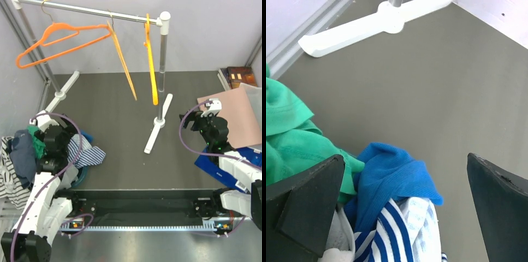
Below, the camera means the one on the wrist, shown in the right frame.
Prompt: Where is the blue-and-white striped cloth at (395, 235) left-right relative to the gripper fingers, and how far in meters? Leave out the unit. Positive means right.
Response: -0.006

